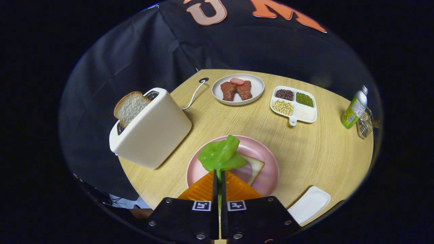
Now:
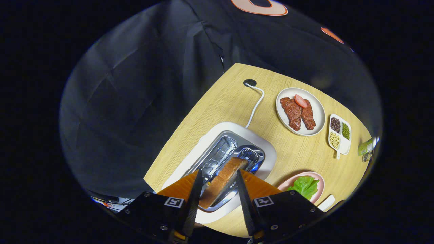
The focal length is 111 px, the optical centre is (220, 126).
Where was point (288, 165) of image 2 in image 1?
[218, 132]
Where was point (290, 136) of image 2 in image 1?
[223, 108]
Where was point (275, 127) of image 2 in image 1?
[211, 103]
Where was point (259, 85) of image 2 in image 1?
[210, 80]
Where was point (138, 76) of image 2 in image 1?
[131, 84]
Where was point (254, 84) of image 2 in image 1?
[206, 80]
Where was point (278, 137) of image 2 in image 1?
[212, 110]
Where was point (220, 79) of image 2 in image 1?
[185, 82]
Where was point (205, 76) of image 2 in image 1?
hidden
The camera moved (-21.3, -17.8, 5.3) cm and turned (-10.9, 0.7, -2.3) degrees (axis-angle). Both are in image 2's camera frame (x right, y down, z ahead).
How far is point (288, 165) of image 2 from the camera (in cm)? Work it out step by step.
Match in image 1: (218, 132)
Lens distortion: too large to triangulate
Estimated depth ≈ 26.8 cm
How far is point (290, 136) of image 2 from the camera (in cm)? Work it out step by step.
Match in image 1: (223, 108)
Lens distortion: too large to triangulate
Estimated depth ≈ 30.6 cm
